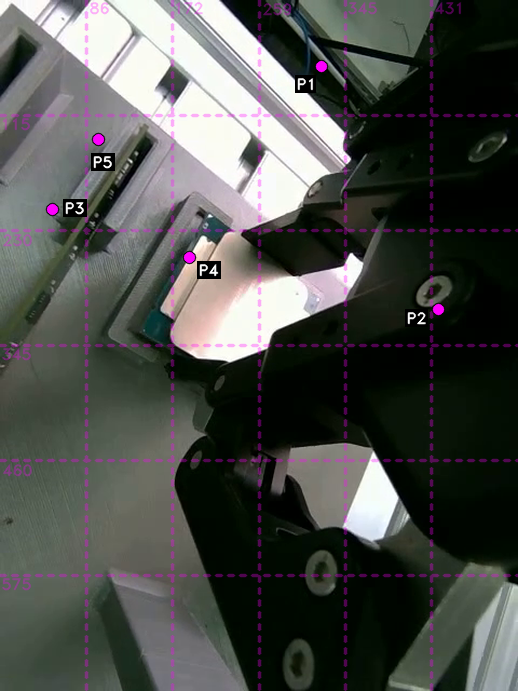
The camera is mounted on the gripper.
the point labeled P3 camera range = 13 cm
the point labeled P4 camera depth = 14 cm
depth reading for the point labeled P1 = 97 cm
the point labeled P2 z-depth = 6 cm
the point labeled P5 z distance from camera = 14 cm
